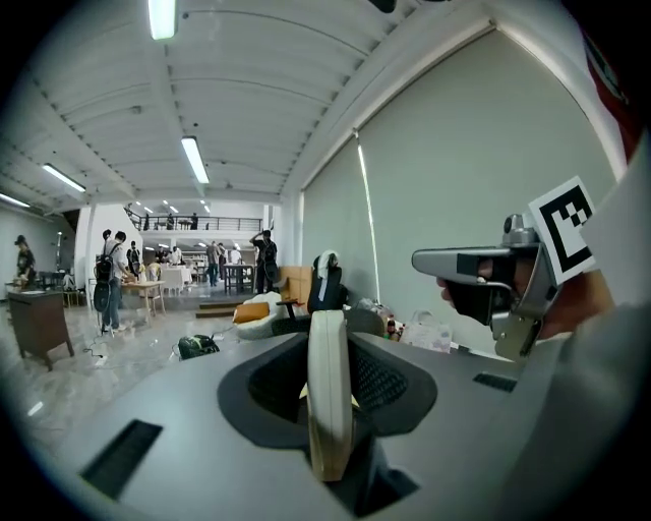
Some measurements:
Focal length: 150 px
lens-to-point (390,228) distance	1.47 m
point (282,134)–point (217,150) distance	1.34 m
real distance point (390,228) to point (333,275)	0.78 m
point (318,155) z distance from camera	2.51 m
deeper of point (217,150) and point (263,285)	point (263,285)
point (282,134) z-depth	2.19 m
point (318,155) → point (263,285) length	3.62 m
